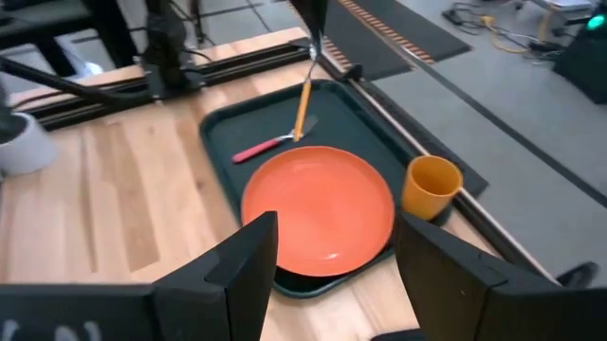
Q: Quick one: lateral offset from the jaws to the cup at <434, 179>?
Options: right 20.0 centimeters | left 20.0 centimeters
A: right 20.0 centimeters
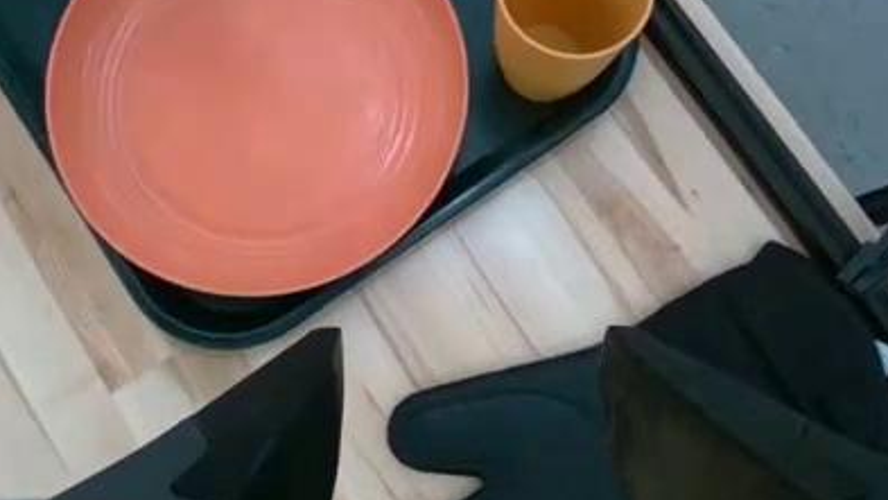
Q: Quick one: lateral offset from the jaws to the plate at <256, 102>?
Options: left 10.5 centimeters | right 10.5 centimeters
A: left 10.5 centimeters
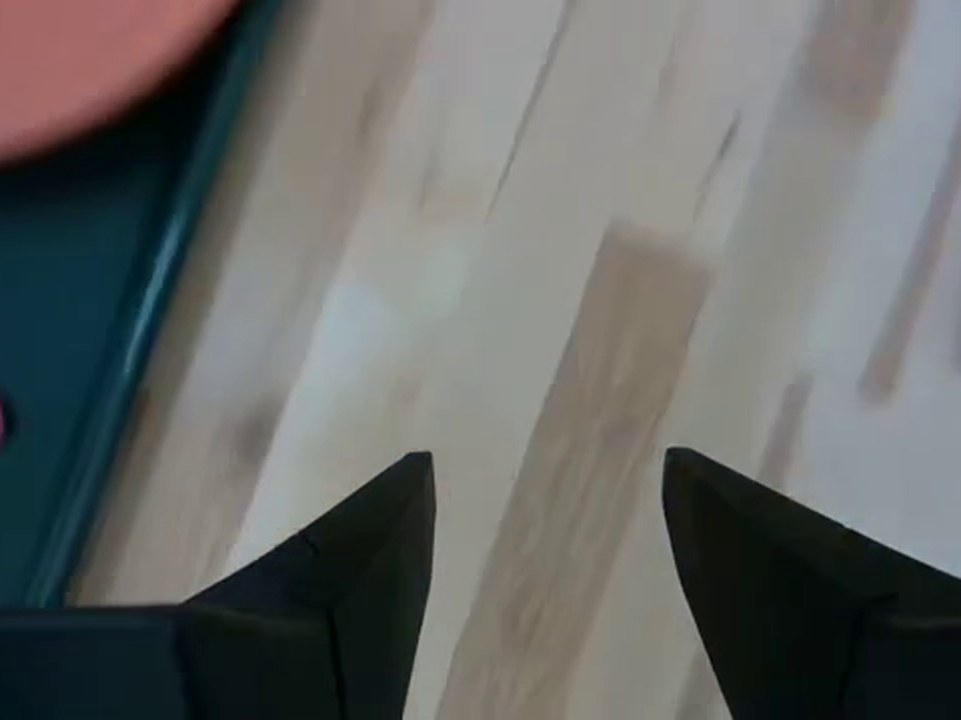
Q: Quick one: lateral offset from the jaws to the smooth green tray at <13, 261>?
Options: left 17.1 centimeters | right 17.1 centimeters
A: left 17.1 centimeters
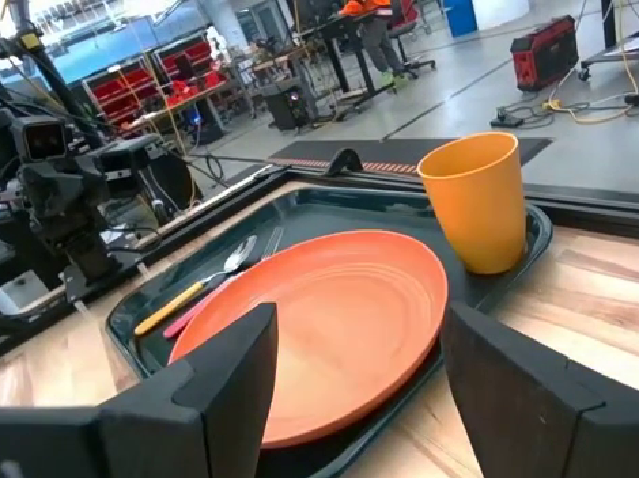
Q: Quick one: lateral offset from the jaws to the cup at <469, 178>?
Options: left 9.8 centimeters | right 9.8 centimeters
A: right 9.8 centimeters
